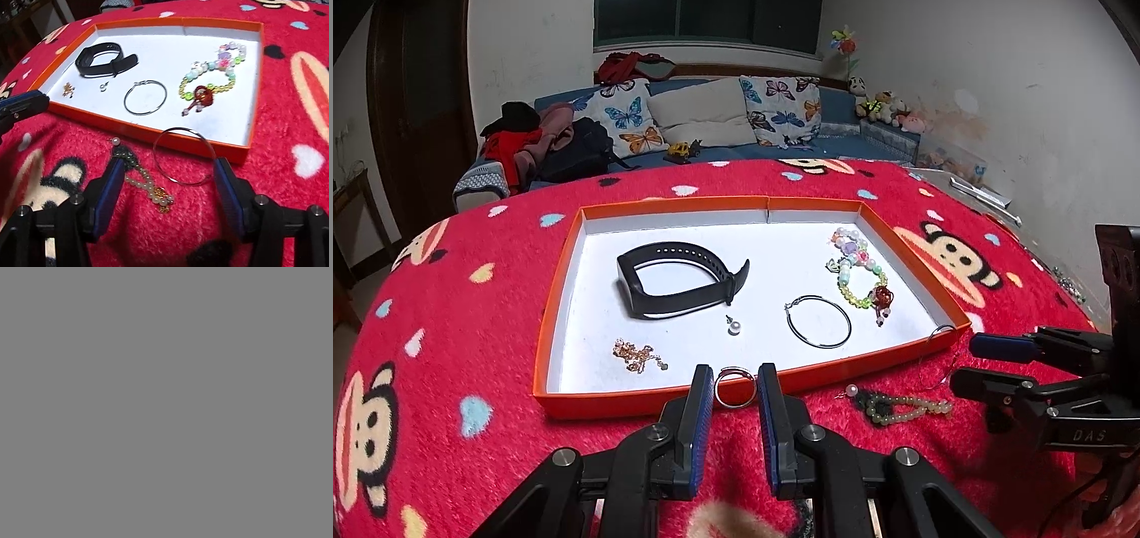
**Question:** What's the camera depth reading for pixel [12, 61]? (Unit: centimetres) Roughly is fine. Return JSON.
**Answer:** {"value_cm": 200}

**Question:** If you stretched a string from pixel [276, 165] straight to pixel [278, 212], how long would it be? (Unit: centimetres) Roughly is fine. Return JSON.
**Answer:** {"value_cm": 8}

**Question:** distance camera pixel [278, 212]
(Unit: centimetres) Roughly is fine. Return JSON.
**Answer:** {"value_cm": 7}

